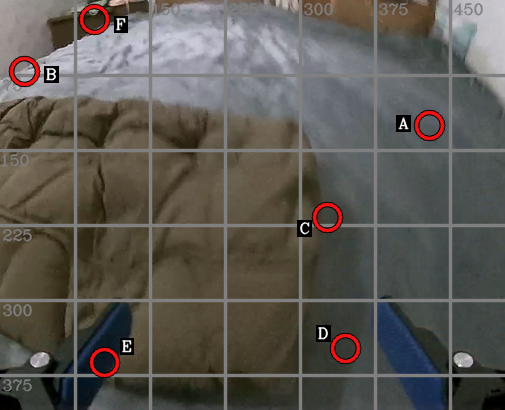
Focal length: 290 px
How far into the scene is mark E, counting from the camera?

Roughly 0.077 meters.

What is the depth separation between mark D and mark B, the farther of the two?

Roughly 0.449 meters.

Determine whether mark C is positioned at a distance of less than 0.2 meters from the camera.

No.

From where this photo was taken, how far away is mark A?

Roughly 0.531 meters.

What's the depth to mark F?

Roughly 1.345 meters.

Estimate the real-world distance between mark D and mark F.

Roughly 1.986 meters.

